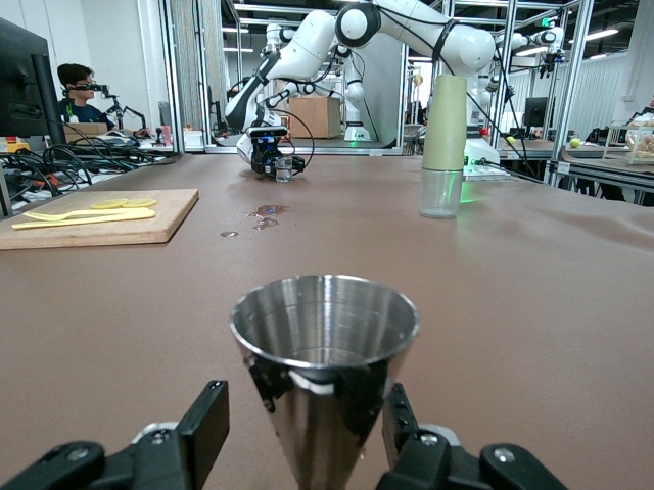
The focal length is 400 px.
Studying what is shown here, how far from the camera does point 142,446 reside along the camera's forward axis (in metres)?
0.11

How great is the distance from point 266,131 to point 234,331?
1071mm

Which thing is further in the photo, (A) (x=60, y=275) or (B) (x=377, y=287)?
(A) (x=60, y=275)

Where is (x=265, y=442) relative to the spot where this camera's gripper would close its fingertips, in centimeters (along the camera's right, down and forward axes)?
(-2.4, 3.9, 4.1)

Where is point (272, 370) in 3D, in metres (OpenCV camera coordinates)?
(-0.013, 0.027, 0.088)

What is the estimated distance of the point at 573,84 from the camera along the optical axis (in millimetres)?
1830

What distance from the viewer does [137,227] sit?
54.1cm

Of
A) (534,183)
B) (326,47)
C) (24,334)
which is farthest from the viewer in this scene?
(326,47)

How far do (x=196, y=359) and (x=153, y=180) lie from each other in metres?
0.92

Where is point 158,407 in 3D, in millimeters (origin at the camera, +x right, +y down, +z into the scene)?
(-100, 93, 229)

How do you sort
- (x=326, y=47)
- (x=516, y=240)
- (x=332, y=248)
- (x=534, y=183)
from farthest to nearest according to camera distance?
(x=326, y=47)
(x=534, y=183)
(x=516, y=240)
(x=332, y=248)

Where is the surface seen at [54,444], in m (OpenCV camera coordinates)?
(-0.142, 0.101, 0.202)

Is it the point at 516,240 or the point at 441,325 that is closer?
the point at 441,325

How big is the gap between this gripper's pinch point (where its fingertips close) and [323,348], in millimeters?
59

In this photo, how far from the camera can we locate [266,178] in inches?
44.00

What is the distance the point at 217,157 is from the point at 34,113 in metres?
0.65

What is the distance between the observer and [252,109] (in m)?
1.27

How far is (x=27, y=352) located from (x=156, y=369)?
0.10 m

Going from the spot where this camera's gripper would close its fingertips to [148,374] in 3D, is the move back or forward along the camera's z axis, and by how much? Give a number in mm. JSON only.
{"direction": "forward", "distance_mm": 94}

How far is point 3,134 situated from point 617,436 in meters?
1.44

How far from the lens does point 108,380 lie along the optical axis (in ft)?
0.83

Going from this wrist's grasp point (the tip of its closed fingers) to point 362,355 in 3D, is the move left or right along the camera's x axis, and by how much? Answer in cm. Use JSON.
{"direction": "right", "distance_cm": 1.9}

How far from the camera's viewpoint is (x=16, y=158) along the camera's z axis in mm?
1004

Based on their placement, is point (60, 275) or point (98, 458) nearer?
point (98, 458)

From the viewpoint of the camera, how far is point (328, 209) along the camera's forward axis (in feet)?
2.46

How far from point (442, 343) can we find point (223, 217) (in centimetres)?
47.4

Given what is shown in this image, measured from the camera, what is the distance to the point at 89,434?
209 millimetres
